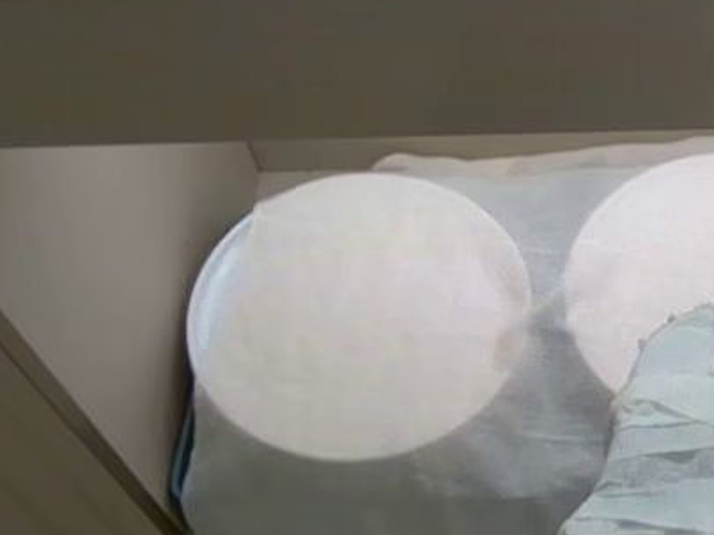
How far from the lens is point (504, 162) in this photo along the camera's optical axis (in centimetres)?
91.5

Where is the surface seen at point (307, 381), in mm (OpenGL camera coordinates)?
(-32, -80, -818)

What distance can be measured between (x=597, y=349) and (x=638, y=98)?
355mm

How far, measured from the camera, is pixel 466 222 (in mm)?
879

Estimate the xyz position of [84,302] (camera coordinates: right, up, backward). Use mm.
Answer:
(-157, -23, -737)

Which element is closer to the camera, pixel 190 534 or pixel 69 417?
pixel 69 417

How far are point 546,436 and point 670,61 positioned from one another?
15.59 inches

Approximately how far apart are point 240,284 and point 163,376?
89 millimetres

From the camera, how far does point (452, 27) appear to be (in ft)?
1.410

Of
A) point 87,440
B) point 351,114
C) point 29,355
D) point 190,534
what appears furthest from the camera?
point 190,534

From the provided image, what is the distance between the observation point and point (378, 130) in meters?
0.495

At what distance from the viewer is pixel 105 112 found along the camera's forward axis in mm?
506

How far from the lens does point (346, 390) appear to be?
809 mm

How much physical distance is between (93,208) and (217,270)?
5.84 inches

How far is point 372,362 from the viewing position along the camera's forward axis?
81.9 cm

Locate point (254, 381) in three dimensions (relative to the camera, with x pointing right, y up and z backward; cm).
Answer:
(-6.8, -8.1, -82.4)

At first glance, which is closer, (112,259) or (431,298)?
(112,259)

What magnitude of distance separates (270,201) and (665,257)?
308 mm

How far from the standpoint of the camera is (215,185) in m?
0.937

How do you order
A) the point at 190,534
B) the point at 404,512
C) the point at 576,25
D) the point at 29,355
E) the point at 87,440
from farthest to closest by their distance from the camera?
the point at 190,534, the point at 404,512, the point at 87,440, the point at 29,355, the point at 576,25

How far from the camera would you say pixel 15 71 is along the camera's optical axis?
48.9 centimetres

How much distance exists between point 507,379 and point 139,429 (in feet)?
0.799
